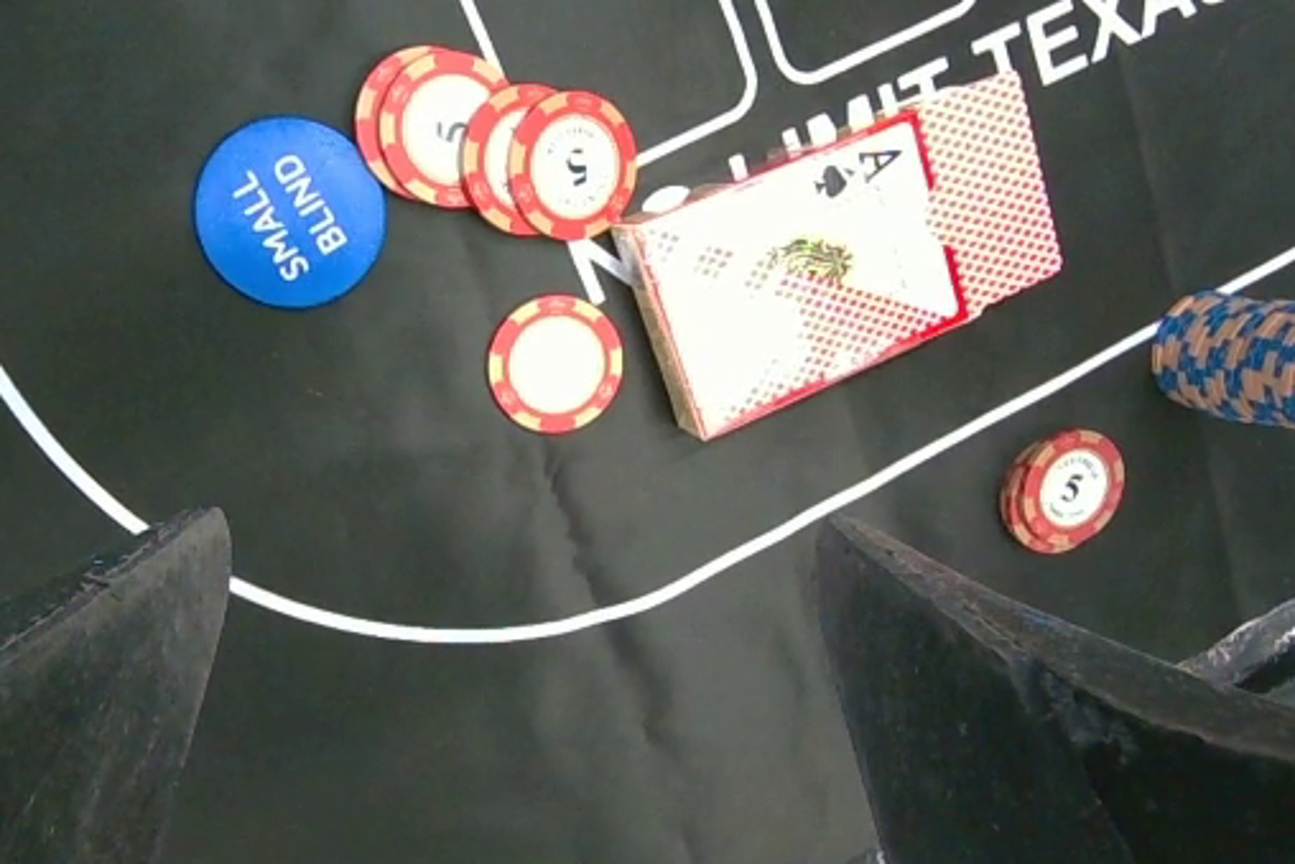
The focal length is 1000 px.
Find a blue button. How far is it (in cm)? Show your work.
Pixel: (286, 197)
Edge pixels: (197, 212), (386, 212)
Size in the image = 386 - 197 = 189 px
Actual size: about 4.8 cm
Depth = focal length * actual size / size in the image = 1000 * 4.8 / 189 = 25.4 cm
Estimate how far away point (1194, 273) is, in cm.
33.9
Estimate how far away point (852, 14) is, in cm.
29.1
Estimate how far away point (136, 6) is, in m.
0.247
